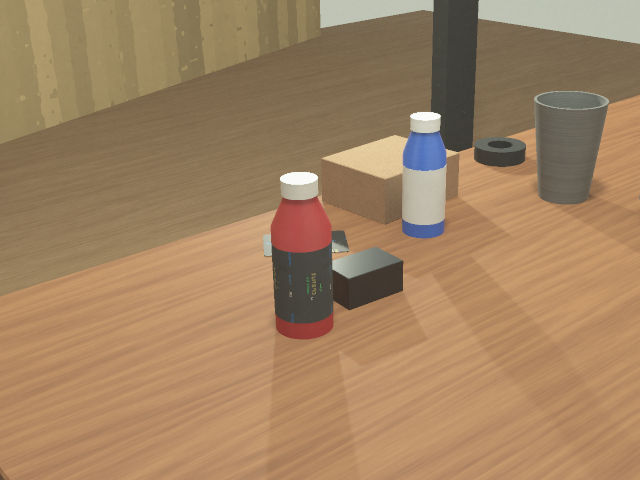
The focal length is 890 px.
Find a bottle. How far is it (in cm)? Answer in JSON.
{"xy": [424, 178], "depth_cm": 89.8}
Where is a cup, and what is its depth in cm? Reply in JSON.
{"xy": [567, 143], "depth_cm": 96.4}
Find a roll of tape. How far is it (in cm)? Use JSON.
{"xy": [499, 151], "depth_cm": 111.7}
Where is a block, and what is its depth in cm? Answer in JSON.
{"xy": [366, 277], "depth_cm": 78.4}
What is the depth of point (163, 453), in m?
0.61
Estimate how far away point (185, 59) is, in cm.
506.3
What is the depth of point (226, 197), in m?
3.37
